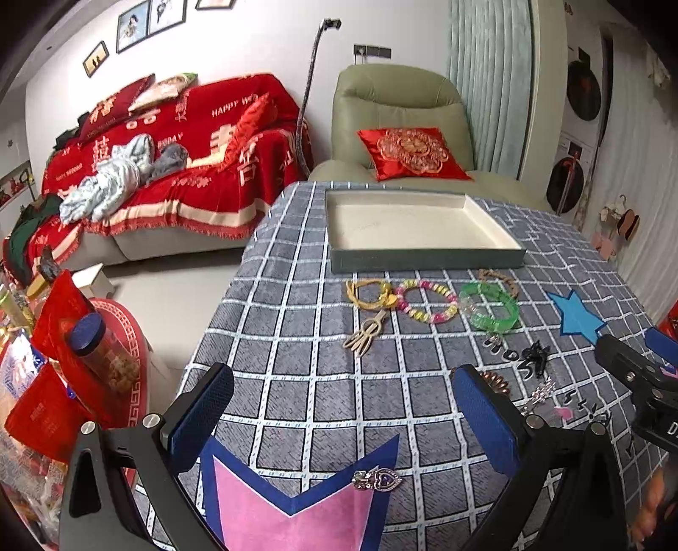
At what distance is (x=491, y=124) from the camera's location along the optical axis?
102.7 cm

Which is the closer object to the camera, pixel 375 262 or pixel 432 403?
pixel 432 403

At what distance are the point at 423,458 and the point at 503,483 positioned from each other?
73 mm

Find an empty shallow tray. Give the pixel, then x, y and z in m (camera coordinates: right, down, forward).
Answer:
[428,258], at (0.106, -0.038, 0.308)

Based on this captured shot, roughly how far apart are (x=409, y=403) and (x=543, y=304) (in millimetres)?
243

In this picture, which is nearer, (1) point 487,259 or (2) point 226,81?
(1) point 487,259

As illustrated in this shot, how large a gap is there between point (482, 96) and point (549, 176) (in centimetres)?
59.9

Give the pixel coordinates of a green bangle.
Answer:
(491, 310)

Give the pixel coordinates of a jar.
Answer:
(101, 352)

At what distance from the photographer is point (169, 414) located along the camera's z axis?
0.064m

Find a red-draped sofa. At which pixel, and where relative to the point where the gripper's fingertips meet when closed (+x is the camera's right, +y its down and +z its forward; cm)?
(201, 187), offset (-57.8, -45.5, 77.4)

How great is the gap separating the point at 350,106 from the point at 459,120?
2.011 feet

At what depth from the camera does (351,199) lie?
1.512 feet

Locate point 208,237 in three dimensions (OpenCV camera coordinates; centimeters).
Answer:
(-58.2, -22.7, 102.1)

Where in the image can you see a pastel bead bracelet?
(427,301)

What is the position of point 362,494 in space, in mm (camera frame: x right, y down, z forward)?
(14, 139, 138)

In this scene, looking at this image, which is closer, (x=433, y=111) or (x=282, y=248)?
(x=282, y=248)

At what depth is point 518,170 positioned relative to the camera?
41.23 inches

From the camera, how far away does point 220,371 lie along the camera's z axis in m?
0.094

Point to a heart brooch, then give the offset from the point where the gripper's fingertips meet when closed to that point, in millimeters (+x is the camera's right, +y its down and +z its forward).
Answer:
[379,480], offset (25, 95, 12)

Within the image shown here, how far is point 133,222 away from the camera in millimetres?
884

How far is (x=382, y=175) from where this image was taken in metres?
0.938

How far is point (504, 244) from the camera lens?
365mm
